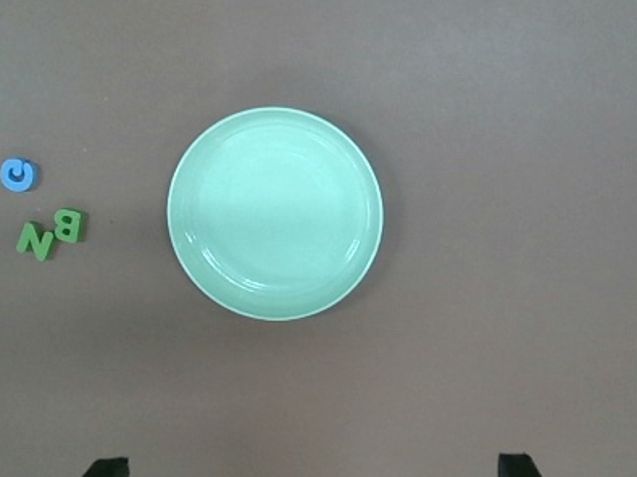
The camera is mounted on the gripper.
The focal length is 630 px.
I'd like the distance from the camera to pixel (x=112, y=210). Measure in inches. Leave out the unit. 24.1
How much distance separates the camera from pixel (x=120, y=63)? Measure in inches. Leave out the unit. 23.1
Along the viewing direction, how far away is pixel (x=266, y=20)? Measure in inches. Leave out the unit. 22.5
How far is pixel (x=266, y=20) from pixel (x=484, y=471)? Measure in inches. Leave out the unit. 19.5
Guess how far pixel (x=402, y=215) is from the lens. Measure in inches. Leave out the unit. 23.4
Determine the distance from pixel (x=402, y=215) to pixel (x=112, y=210). Measure in inches. Leave out the unit. 11.0
camera to pixel (x=484, y=471) distance pls
Measure in inches. Leave out the unit. 25.0
Is pixel (x=605, y=461) less than 50 inches out from the lens? True or false? true
